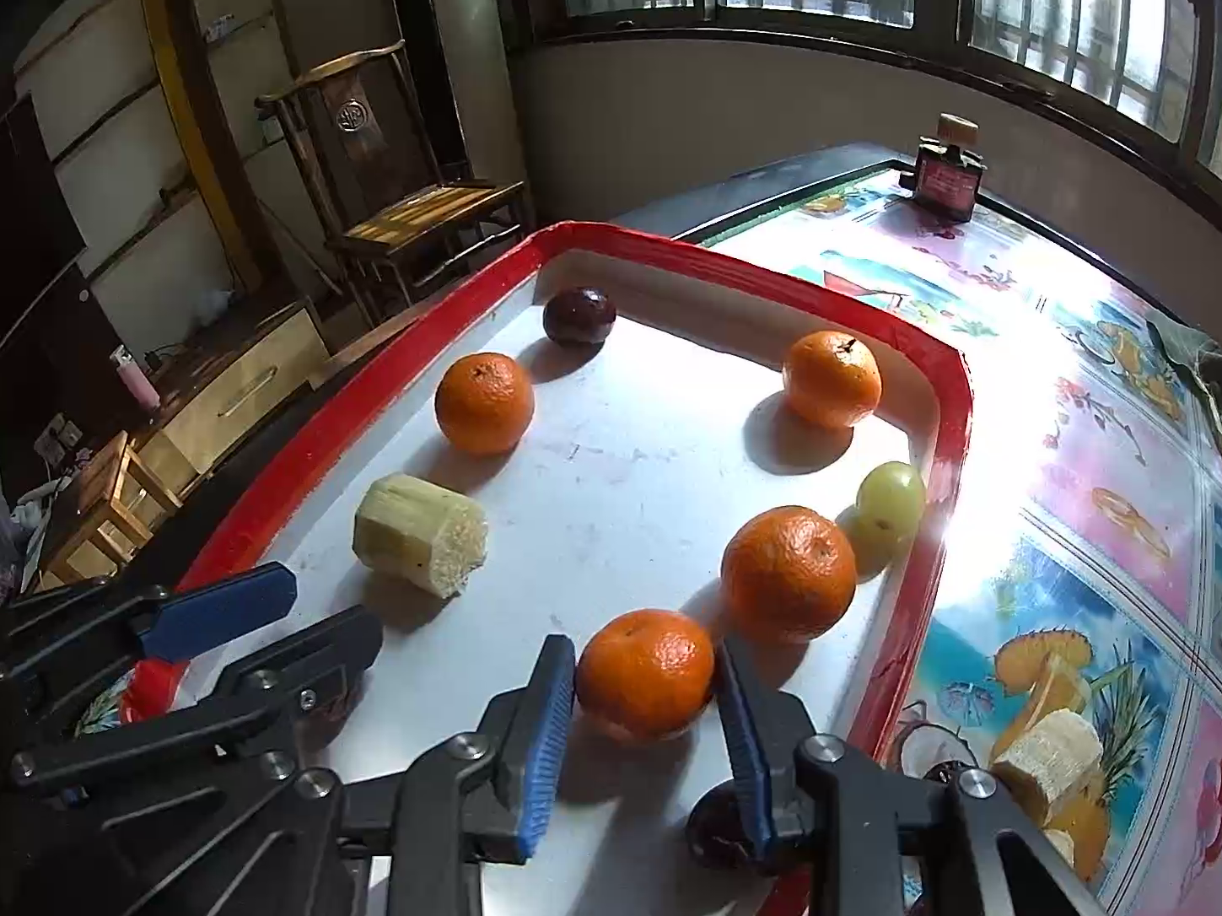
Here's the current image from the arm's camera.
Q: What's the actual width across the orange at column 790, row 576? (in centimetres) Digits only.
A: 3.6
Q: The small dark bottle at column 950, row 169 is how far from the orange at column 790, row 576? (in centimetres) Digits only.
A: 40.0
Q: The small dark bottle at column 950, row 169 or the orange at column 790, row 576, farther from camera?
A: small dark bottle
